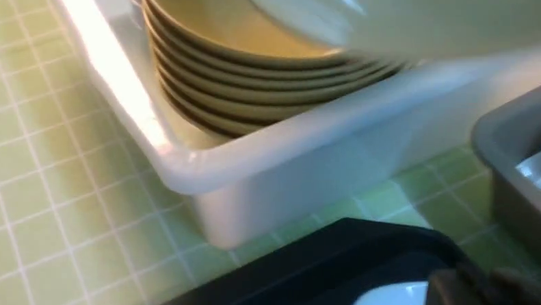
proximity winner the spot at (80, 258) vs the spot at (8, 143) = spot at (80, 258)
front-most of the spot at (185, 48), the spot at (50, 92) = spot at (185, 48)
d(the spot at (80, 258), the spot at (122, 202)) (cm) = 6.1
